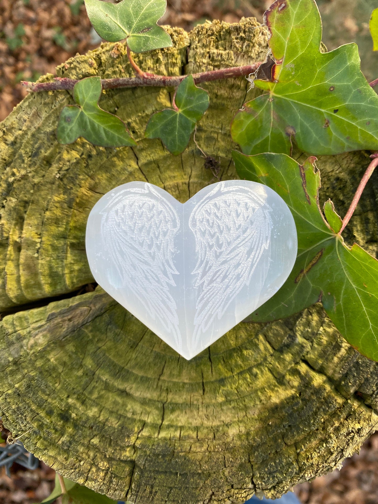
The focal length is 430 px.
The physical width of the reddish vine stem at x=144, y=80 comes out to 0.005 m.
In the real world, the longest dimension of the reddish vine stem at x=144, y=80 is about 0.089 m.
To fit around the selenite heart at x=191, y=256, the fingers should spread 0.074 m.
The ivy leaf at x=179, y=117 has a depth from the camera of 0.157 m.
